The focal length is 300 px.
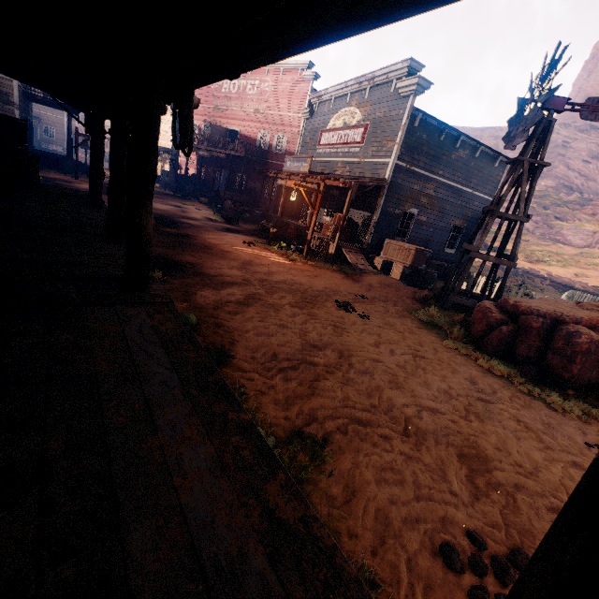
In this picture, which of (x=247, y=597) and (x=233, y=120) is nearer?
(x=247, y=597)

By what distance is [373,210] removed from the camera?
46.7 ft

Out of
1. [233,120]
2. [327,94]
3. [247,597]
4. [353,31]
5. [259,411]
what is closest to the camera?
[247,597]

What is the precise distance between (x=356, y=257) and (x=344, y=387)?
962 cm

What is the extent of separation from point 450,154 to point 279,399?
1553 centimetres

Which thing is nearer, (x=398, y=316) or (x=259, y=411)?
(x=259, y=411)

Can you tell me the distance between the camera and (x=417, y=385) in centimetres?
534

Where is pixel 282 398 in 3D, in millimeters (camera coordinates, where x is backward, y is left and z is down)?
(-4074, 236, 1343)

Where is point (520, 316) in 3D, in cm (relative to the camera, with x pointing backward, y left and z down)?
(-710, -525, 41)

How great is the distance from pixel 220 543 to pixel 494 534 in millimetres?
2934

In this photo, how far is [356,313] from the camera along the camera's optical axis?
8227 millimetres

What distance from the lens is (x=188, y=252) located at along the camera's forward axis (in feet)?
32.8

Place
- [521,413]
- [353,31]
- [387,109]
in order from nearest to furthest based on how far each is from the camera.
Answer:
[353,31] → [521,413] → [387,109]

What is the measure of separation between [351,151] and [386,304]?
10176mm

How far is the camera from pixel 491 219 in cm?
993

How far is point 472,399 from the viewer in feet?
17.4

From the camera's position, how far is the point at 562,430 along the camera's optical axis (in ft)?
16.5

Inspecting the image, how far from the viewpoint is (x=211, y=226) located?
16.2 metres

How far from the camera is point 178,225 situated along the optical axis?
46.4 ft

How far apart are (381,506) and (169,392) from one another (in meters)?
2.30

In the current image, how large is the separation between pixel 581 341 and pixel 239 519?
25.1 ft

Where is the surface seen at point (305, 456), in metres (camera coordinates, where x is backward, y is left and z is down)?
(-3.22, -0.07, 1.68)

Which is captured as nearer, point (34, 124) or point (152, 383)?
point (152, 383)
